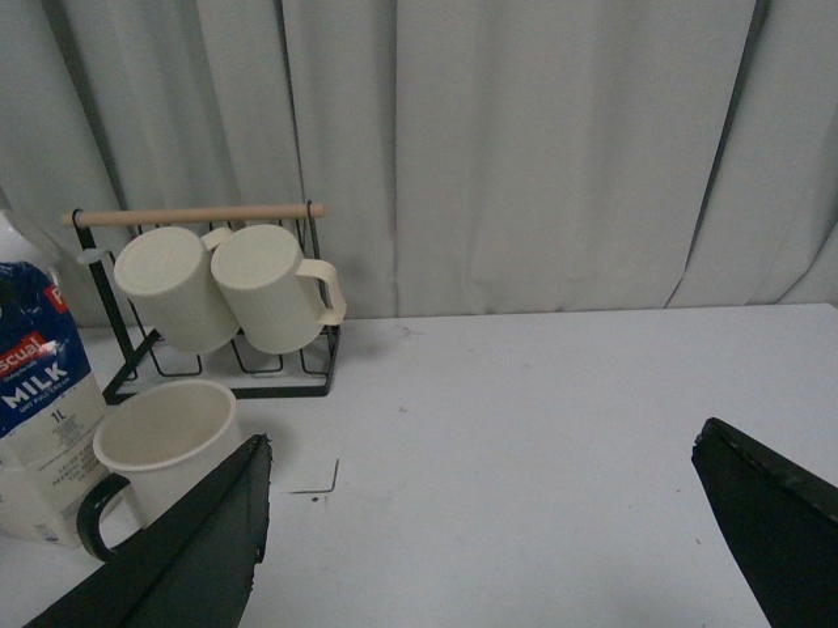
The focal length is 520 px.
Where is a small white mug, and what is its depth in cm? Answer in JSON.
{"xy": [263, 274], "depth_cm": 42.6}
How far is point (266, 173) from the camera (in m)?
0.518
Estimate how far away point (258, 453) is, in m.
0.092
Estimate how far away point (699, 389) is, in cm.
52.5
